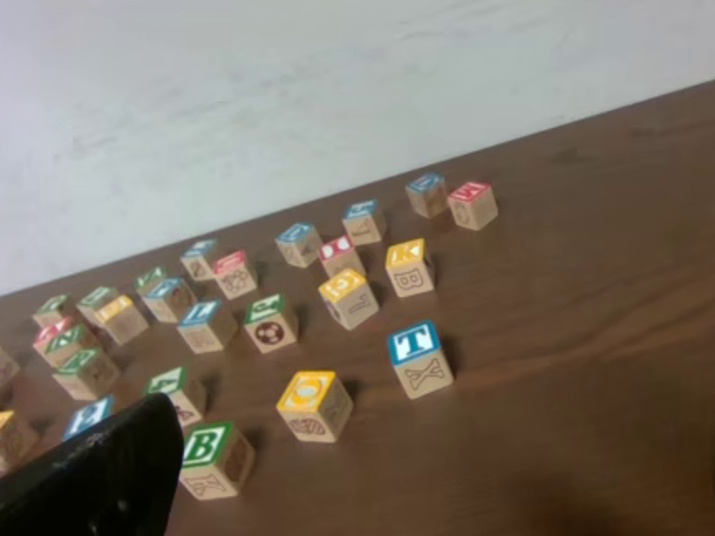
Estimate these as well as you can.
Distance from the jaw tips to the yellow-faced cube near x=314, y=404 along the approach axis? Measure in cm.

17.0 centimeters or so.

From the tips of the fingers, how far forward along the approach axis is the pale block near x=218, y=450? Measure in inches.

Roughly 6.0 inches.

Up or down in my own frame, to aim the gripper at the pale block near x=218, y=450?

In the gripper's own frame, the vertical direction toward the pale block near x=218, y=450 is down.

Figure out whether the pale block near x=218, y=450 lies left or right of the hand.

I'd say left.

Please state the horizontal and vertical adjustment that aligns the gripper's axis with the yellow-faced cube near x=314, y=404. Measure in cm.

The gripper should go 7.3 centimeters to the left and 14.5 centimeters down.

